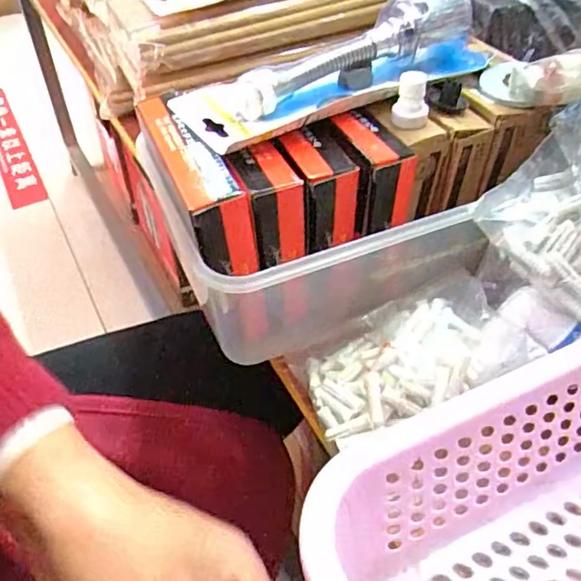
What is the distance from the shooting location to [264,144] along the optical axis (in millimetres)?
339

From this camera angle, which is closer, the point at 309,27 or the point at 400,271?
the point at 400,271

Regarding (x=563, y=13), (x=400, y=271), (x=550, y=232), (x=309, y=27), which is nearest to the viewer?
(x=550, y=232)

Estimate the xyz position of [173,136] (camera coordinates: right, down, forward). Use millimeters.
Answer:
(-71, -94, 352)

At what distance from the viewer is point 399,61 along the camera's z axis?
40.0 centimetres

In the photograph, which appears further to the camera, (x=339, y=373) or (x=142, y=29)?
(x=142, y=29)

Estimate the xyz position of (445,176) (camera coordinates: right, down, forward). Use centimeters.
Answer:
(10.1, -7.5, 38.8)

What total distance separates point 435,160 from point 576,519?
0.21 meters

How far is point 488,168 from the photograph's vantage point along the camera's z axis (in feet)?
1.33

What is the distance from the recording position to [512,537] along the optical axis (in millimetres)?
304

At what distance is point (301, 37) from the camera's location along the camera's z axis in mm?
463

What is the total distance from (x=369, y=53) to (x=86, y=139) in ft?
3.36

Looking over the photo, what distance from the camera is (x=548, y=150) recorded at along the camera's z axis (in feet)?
1.19

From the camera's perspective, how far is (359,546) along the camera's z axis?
0.896 ft

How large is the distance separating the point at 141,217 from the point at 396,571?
974mm

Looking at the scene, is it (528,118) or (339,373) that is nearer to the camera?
(339,373)

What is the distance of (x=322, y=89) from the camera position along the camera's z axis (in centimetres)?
38.6

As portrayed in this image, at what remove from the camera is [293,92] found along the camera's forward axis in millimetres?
369

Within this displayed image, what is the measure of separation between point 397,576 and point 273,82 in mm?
276

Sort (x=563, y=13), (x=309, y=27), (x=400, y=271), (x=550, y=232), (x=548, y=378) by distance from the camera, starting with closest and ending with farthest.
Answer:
(x=548, y=378)
(x=550, y=232)
(x=400, y=271)
(x=309, y=27)
(x=563, y=13)

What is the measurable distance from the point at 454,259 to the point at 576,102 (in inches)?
4.45

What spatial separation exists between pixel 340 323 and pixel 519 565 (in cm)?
15.9

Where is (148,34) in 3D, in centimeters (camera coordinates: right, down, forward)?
(-10.2, -18.5, 41.5)
